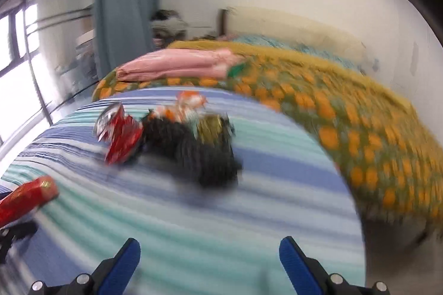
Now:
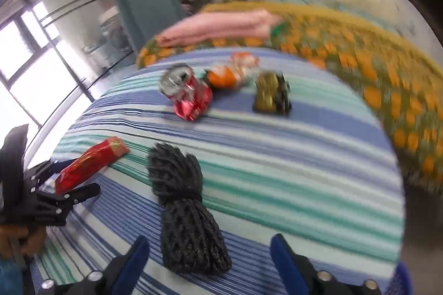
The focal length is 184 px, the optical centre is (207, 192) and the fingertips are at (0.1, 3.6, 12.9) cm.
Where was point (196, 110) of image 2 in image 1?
[122, 155]
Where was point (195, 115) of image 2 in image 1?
[122, 161]
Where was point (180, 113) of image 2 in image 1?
[110, 158]
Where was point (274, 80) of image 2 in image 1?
[217, 123]
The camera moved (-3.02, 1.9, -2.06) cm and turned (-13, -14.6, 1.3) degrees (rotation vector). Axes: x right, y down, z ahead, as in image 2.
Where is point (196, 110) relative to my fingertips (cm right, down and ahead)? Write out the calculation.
Same point in image 1: (122, 155)
Lens distortion: too large to triangulate
Estimated depth ≈ 22.2 cm
Right of the camera ≈ -1.5 cm
Down from the camera ≈ -10.7 cm
From the fingertips = (right, down, depth) - fingertips = (-1.5, -10.7, 22.2) - (0.1, 3.6, 12.9) = (-1.6, -14.3, 9.3) cm
Is that point where the fingertips would close? no
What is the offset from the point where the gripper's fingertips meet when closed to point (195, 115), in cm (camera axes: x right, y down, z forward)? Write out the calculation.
Same point in image 1: (122, 161)
Lens distortion: too large to triangulate
Estimated depth ≈ 22.7 cm
Right of the camera ≈ -1.6 cm
Down from the camera ≈ -10.1 cm
From the fingertips = (right, down, depth) - fingertips = (-1.6, -10.1, 22.7) - (0.1, 3.6, 12.9) = (-1.7, -13.7, 9.8) cm
Is that point where the fingertips would close? no
